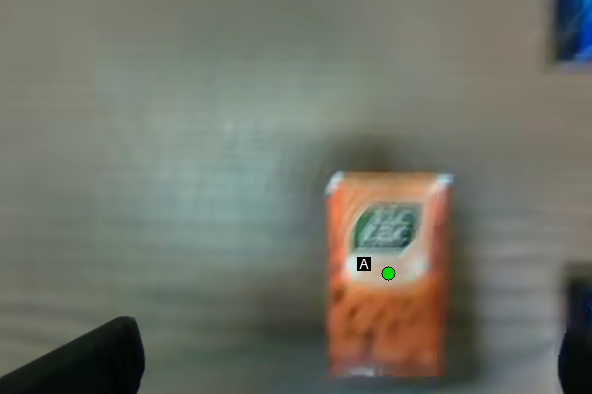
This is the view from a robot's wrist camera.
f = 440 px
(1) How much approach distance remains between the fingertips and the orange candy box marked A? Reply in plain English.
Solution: Something like 0.030 m.
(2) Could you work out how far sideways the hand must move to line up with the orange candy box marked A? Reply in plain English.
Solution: Approximately 0.011 m right.
